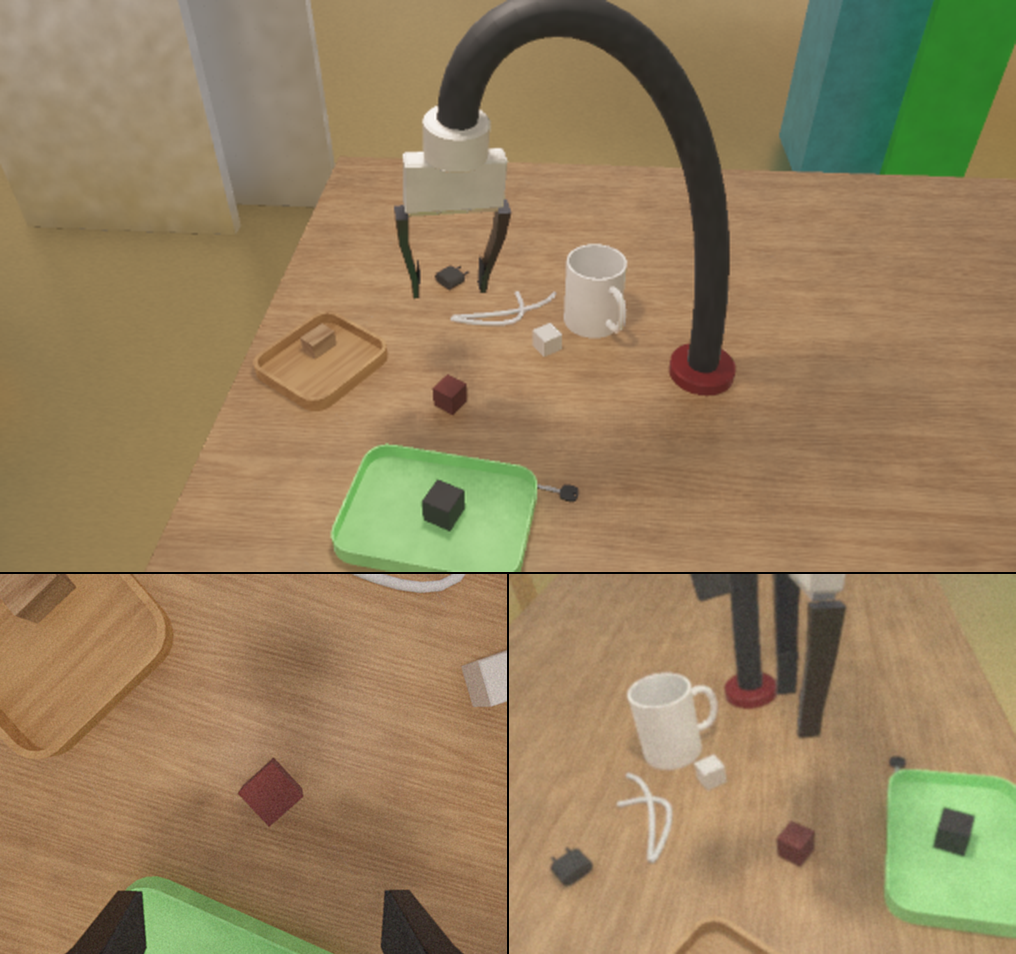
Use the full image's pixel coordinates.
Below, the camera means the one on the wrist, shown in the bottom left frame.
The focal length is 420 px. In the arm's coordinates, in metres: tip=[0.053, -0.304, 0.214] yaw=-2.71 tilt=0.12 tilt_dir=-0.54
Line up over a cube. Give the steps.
Cube: pixel (272, 792)
Where the gripper would land: (278, 804)
Offset right in the image ≈ -0.005 m
Offset up in the image ≈ 0.008 m
Image right, in the arm's axes = (cos(yaw), sin(yaw)) = (cos(-2.71), sin(-2.71)) = (-0.908, -0.418)
Image up, in the arm's axes = (-sin(yaw), cos(yaw)) = (0.418, -0.908)
Move = offset right * image right + offset up * image up = -0.005 * (-0.908, -0.418) + 0.008 * (0.418, -0.908) = (0.008, -0.005) m
Goal = tip + move = (0.053, -0.304) + (0.008, -0.005) = (0.061, -0.309) m
Distance to move = sqrt(0.008^2 + (-0.005)^2) = 0.009 m
Lined up to begin with (within 0.02 m)? 0.009 < 0.02, so yes
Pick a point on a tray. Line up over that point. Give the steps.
Tray: pixel (44, 656)
Where the gripper would land: (278, 804)
Offset right in the image ≈ -0.177 m
Offset up in the image ≈ 0.105 m
Image right, in the arm's axes = (cos(yaw), sin(yaw)) = (cos(-2.71), sin(-2.71)) = (-0.908, -0.418)
Image up, in the arm's axes = (-sin(yaw), cos(yaw)) = (0.418, -0.908)
Move = offset right * image right + offset up * image up = -0.177 * (-0.908, -0.418) + 0.105 * (0.418, -0.908) = (0.205, -0.021) m
Goal = tip + move = (0.053, -0.304) + (0.205, -0.021) = (0.258, -0.325) m
Distance to move = sqrt(0.205^2 + (-0.021)^2) = 0.206 m
Lined up to begin with (within 0.02 m)? 0.206 >= 0.02, so no
